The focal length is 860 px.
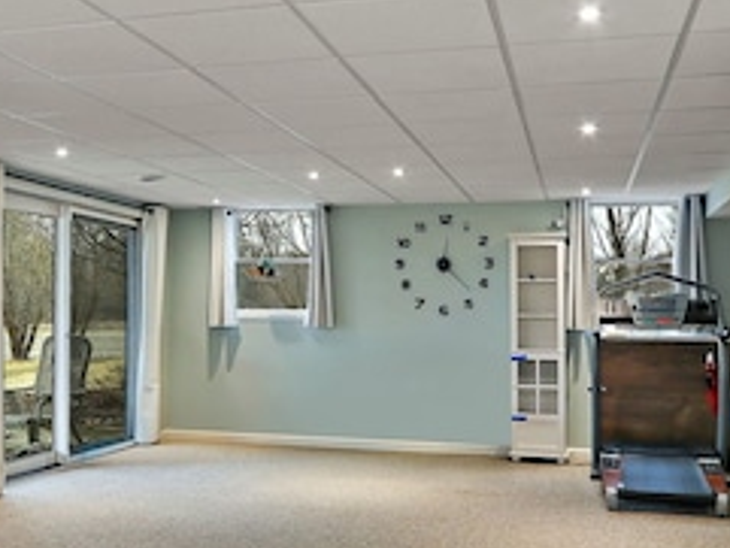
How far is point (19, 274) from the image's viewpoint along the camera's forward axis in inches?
265

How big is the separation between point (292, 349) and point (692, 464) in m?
3.79

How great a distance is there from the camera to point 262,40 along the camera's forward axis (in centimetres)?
337

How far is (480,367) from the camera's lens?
8.03 meters

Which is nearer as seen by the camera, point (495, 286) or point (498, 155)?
point (498, 155)

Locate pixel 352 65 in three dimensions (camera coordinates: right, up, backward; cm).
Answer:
(-6, 89, -370)

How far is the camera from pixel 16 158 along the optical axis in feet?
19.5

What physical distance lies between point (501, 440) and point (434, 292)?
1509mm

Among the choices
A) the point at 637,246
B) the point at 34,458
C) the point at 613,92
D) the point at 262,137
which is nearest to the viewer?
the point at 613,92

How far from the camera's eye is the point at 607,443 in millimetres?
7009

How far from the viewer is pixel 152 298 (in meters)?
8.18

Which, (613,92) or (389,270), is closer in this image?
(613,92)

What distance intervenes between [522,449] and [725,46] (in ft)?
16.3

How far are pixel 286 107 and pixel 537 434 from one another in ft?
14.6

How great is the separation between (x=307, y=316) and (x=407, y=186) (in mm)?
1945

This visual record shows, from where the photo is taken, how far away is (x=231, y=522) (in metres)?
5.32

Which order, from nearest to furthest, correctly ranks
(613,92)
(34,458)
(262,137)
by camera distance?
(613,92)
(262,137)
(34,458)

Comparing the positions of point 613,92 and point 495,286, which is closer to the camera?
point 613,92

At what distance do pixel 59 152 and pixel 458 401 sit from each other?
168 inches

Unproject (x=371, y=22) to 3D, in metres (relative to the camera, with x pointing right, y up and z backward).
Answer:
(0.02, 0.92, -3.17)

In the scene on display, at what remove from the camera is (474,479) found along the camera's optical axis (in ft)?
22.4

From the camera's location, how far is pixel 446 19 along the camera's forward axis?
10.3 ft

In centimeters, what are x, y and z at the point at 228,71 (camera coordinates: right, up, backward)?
(-60, 89, -378)
